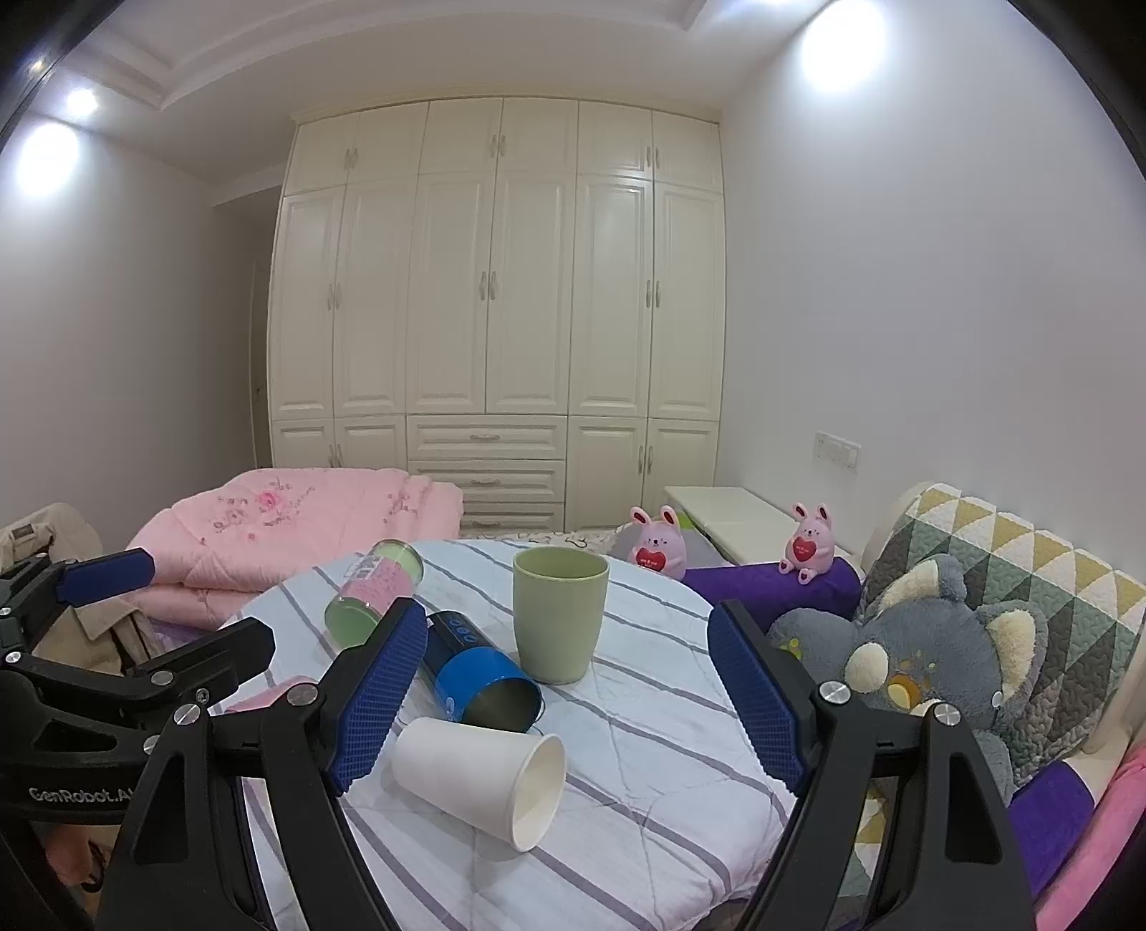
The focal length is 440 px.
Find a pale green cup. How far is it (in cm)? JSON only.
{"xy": [559, 583], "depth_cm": 32.0}
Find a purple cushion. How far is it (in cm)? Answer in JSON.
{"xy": [770, 593], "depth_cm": 79.5}
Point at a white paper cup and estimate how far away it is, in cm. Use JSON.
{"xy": [499, 780], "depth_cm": 18.4}
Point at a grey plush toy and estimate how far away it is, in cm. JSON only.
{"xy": [921, 648], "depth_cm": 50.4}
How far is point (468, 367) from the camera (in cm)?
202.0
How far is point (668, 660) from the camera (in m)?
0.377
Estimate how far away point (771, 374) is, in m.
1.645
